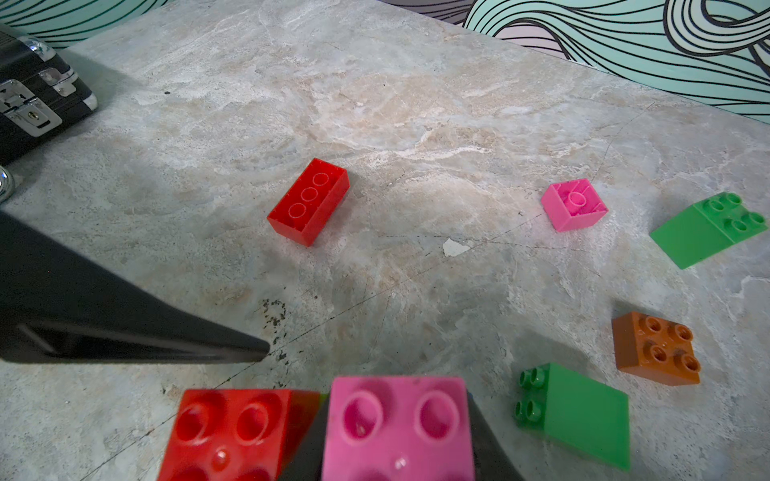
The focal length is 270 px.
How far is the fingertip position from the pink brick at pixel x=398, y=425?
roughly 4.4 centimetres
